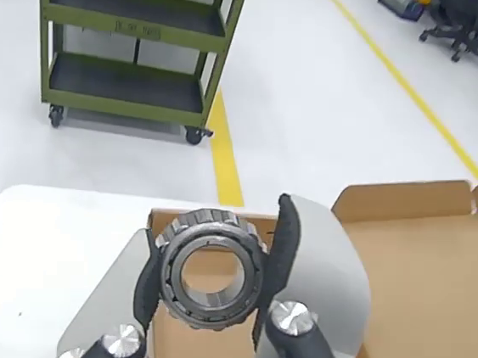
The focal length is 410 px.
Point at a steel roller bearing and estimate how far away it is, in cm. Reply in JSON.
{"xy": [208, 227], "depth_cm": 12.1}
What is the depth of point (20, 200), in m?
0.537
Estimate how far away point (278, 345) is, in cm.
8.7
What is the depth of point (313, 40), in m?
2.733
